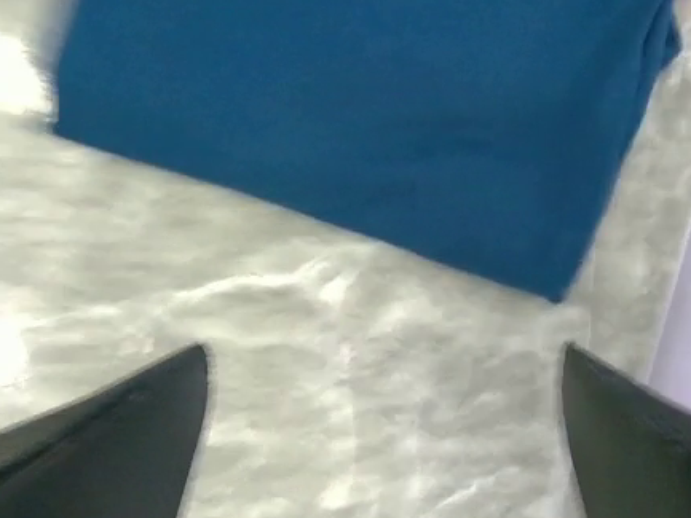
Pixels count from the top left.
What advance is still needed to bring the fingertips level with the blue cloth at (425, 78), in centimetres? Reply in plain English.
The approach-axis offset between the TCP and the blue cloth at (425, 78) is 15.8 centimetres.

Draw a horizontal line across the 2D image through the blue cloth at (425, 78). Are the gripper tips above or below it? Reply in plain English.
In the 2D image, the gripper tips are below the blue cloth at (425, 78).

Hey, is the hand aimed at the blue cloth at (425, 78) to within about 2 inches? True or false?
True.

